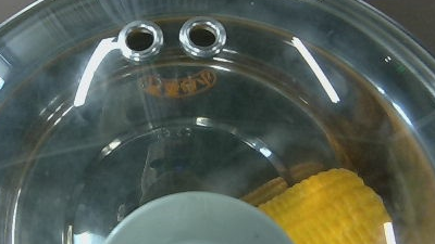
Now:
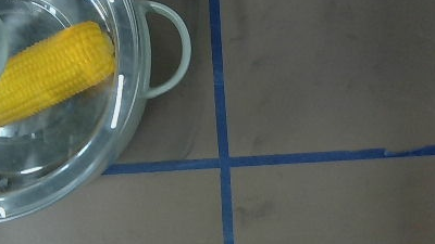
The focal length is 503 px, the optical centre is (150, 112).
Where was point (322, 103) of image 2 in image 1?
out of view
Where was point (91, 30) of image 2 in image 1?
[362, 194]
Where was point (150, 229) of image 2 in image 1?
out of view
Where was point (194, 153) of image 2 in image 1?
out of view
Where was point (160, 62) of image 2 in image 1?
hidden
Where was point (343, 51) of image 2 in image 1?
out of view
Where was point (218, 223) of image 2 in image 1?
out of view
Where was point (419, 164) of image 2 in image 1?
out of view
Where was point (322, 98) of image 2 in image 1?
out of view
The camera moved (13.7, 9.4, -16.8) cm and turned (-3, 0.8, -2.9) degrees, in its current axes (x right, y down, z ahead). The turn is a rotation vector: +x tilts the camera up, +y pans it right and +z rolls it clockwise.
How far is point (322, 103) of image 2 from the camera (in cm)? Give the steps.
Match in image 1: out of view, so can't triangulate
Depth ~ 48.2 cm
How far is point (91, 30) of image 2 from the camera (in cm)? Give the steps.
Match in image 1: (362, 194)
Lens distortion: small
Without the rotation = (362, 194) rotated by (3, -0.8, 2.9) degrees = (349, 177)
Disparity in x = 349 - 91 = 258 px
Pixels from centre = 349 - 150 = 199 px
Depth = (focal length * move right - pixels from centre * move ahead) / disparity = (503 * 13.7 - 199 * (-16.8)) / 258 = (6891.1 - (-3343.2)) / 258 = 10234.3 / 258 = 39.7 cm
